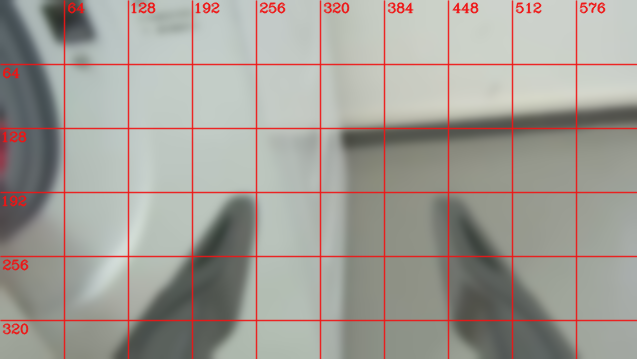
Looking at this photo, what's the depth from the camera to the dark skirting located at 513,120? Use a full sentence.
Seen from the camera, the dark skirting located at 513,120 lies at a depth of 89.9cm.
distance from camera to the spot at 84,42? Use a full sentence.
Measured from the camera, the spot at 84,42 is 26.2cm away.
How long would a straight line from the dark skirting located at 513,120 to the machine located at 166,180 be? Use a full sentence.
The segment joining the dark skirting located at 513,120 and the machine located at 166,180 has a length of 79.2cm.
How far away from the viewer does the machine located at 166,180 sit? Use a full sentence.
The camera sees the machine located at 166,180 at a depth of 29.3cm.
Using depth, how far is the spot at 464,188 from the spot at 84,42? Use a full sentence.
In the real scene, the spot at 464,188 and the spot at 84,42 are separated by 68.7cm, point to point.
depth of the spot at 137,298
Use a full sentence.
From the lens, the spot at 137,298 is about 37.0cm away.
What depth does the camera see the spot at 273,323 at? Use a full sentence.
The camera sees the spot at 273,323 at a depth of 38.4cm.
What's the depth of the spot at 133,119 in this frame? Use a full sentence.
Relative to the camera, the spot at 133,119 sits at a depth of 28.4cm.
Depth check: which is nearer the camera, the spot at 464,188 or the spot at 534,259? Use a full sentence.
Of the spot at 464,188 and the spot at 534,259, the shallower in depth is the spot at 534,259.
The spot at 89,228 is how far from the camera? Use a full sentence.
From where the picture was taken, the spot at 89,228 is about 35.6cm away.
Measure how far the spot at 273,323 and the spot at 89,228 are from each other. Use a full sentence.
The direct distance between the spot at 273,323 and the spot at 89,228 works out to 16.6cm.
